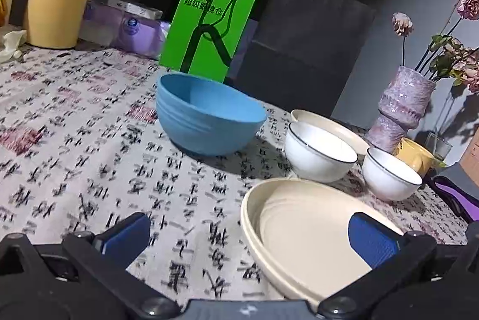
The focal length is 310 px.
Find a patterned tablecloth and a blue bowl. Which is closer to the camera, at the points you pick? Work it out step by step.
Patterned tablecloth: at (22, 132), depth ≈ 27.4 cm
Blue bowl: at (209, 119), depth ≈ 33.9 cm
Depths: 27.4 < 33.9
Closer: patterned tablecloth
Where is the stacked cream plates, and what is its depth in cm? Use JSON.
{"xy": [302, 240], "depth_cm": 31.2}
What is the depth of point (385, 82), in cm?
162.3
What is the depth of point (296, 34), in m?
0.728
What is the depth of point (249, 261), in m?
0.258
